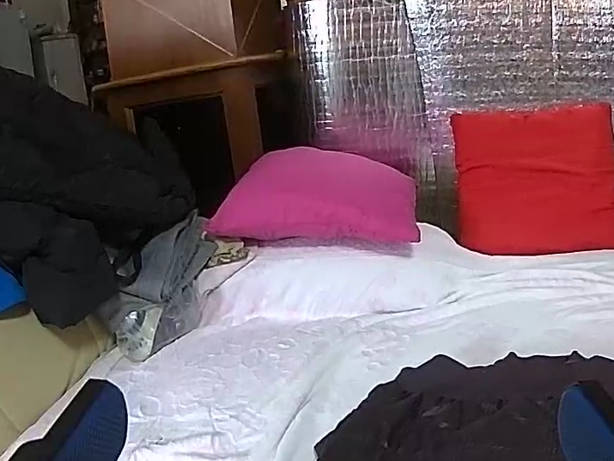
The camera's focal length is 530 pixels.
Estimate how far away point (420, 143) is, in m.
1.335
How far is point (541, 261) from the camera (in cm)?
98.5
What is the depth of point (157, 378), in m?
0.769
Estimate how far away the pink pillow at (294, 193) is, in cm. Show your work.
Actual size ≈ 36.9 cm
Endpoints: (230, 192), (414, 196)
Size in the image = √((414 − 230)² + (196 − 192)²) = 184 px
Depth = focal length × actual size ÷ size in the image = 530 × 36.9 ÷ 184 = 106.3 cm
